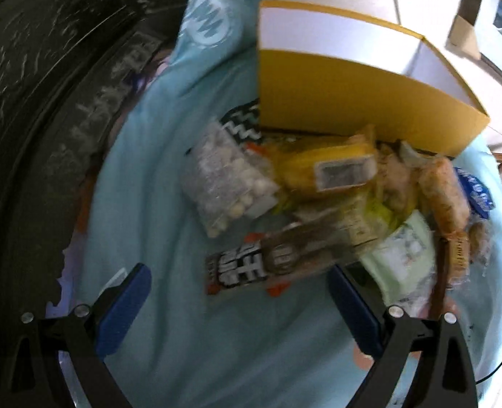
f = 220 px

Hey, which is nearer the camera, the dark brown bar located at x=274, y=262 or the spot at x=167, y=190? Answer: dark brown bar located at x=274, y=262
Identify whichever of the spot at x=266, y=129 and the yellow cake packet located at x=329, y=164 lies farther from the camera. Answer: spot at x=266, y=129
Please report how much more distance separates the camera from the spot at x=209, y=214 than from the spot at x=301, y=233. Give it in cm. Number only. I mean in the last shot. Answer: 2.9
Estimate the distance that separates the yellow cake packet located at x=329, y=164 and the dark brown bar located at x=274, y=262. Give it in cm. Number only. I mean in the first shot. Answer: 9.0
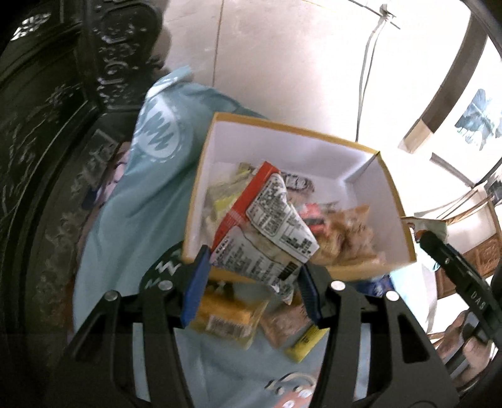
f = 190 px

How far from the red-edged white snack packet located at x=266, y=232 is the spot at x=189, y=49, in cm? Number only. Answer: 33.3
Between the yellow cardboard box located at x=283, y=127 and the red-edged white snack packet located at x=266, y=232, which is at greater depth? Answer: yellow cardboard box
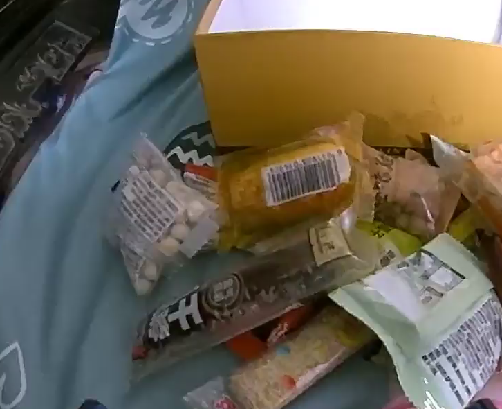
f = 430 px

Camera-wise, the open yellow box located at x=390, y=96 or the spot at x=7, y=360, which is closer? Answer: spot at x=7, y=360
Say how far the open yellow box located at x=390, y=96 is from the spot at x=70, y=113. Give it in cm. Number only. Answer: 30.9
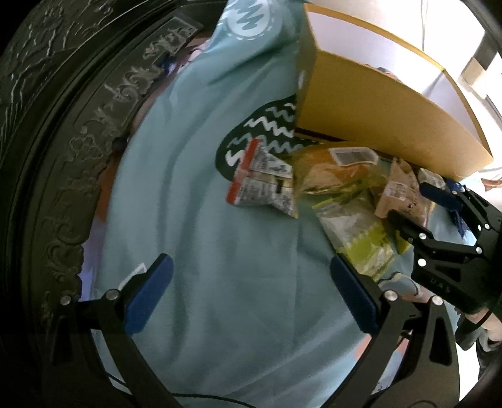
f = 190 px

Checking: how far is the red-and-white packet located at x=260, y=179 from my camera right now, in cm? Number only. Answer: 17.6
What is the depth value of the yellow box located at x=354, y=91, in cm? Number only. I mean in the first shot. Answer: 18.2
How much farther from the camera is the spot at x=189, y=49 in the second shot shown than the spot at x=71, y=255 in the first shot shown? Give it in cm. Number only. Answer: 4.5
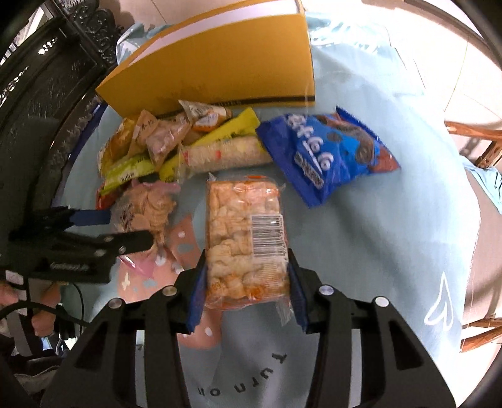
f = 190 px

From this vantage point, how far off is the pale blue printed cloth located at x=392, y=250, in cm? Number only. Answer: 11.4
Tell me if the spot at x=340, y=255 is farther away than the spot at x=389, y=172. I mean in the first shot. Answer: No.
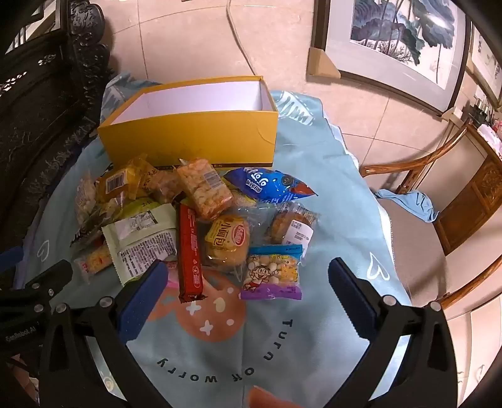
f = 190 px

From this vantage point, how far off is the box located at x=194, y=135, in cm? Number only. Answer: 28.2
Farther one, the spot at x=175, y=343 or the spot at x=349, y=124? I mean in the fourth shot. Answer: spot at x=349, y=124
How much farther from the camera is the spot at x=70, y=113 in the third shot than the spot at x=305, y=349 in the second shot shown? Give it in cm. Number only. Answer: 20.4
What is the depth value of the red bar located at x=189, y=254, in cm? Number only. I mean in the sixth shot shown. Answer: 20.5
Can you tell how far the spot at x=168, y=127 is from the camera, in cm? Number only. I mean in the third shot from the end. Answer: 21.8
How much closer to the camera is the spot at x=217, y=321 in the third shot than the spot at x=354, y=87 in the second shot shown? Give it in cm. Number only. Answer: 6.7
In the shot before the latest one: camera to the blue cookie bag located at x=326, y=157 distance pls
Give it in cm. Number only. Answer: 12.6
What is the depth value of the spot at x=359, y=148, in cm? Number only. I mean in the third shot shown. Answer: 26.0
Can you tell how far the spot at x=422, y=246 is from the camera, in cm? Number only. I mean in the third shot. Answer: 23.3
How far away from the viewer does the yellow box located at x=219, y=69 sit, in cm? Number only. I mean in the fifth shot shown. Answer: 17.0
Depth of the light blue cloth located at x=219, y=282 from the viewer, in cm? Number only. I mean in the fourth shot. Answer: 17.0
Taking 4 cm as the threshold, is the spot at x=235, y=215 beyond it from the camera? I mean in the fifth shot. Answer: Yes.
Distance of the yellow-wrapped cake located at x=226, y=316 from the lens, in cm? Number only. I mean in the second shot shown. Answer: 20.2
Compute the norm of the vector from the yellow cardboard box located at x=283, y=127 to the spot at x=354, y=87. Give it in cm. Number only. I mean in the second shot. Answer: 17.7
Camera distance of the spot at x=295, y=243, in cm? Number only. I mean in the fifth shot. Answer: 14.8
